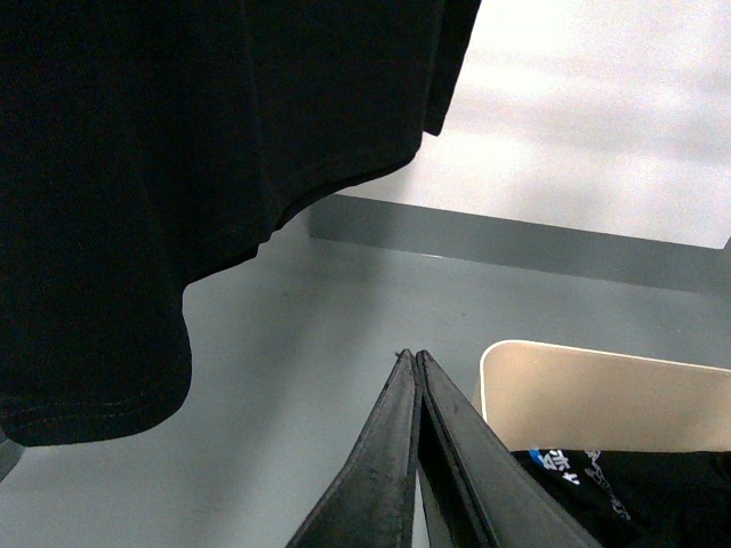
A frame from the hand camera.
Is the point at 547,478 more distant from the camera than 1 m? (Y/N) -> N
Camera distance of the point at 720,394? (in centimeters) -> 48.7 cm
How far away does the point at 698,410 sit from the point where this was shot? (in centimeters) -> 50.2 cm
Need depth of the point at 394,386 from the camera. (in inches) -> 3.3 in
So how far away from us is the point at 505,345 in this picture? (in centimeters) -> 46.7 cm
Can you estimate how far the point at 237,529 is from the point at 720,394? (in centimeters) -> 56.6 cm
